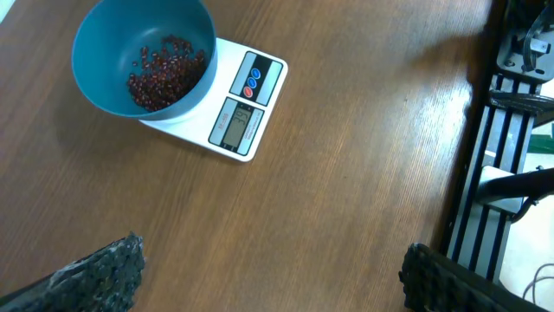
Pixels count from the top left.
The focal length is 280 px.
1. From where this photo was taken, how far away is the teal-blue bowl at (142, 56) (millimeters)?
381 mm
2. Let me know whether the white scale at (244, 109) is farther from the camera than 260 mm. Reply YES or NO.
YES
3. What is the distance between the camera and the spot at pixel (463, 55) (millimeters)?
395 mm
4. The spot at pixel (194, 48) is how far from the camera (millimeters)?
380 mm
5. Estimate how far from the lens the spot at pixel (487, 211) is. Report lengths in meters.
0.332 m
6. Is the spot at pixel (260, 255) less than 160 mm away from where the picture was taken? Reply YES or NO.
NO
